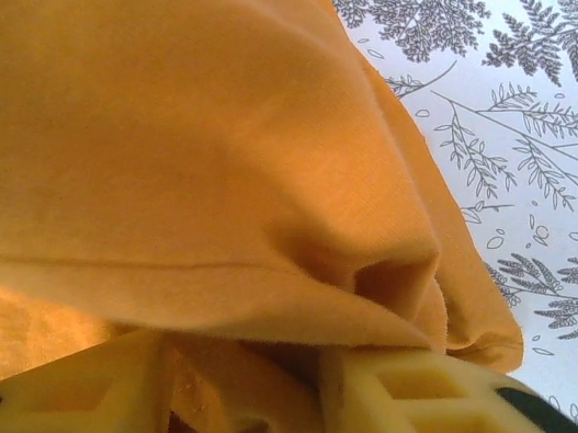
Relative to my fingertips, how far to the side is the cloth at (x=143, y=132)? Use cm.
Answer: 1.6cm to the left
